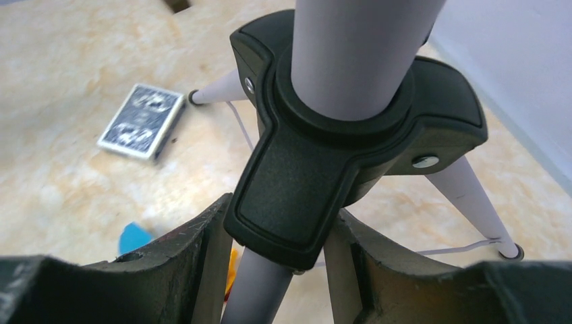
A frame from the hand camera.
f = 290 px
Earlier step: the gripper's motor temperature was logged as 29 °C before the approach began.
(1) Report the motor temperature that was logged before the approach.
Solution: 29 °C
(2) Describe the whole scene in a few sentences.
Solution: A black hub with grey tubes fills much of the view, and dark gripper fingers reach in from the bottom edge. Below it is a tan, marbled surface with shiny reflections, where a flat rectangular item with a pale border and parts of blue and orange objects can be seen. A plain pale surface fills the upper right corner.
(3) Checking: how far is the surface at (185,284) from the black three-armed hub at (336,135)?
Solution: Roughly 6.4 cm
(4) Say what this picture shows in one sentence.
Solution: A close view from above shows a dark gripper at a black hub joining grey tubes, with a few small objects on a tan, marbled surface below.
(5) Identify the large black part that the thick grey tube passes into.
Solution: It is a black hub that joins the legs of a stand.
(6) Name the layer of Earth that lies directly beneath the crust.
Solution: The mantle
